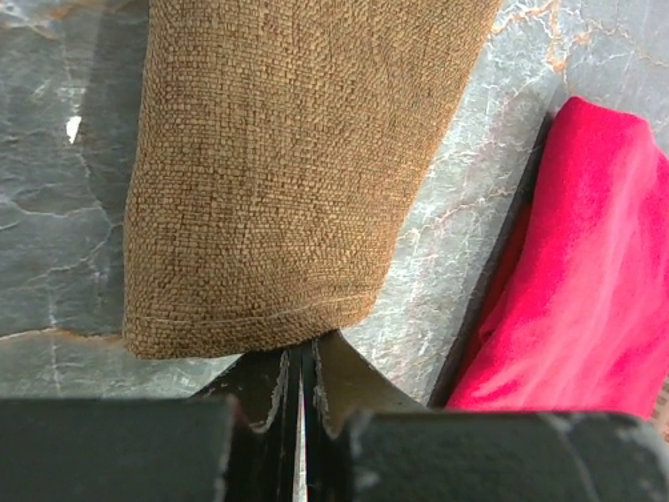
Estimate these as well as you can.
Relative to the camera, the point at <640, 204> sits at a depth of 24.8 centimetres.
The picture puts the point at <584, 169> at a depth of 19.7 centimetres.
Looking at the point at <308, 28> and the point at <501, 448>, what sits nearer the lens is the point at <501, 448>.
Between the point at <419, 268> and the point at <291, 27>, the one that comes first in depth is the point at <291, 27>.
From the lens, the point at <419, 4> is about 10.5 centimetres away.
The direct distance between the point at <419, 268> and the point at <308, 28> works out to 11.3 centimetres.
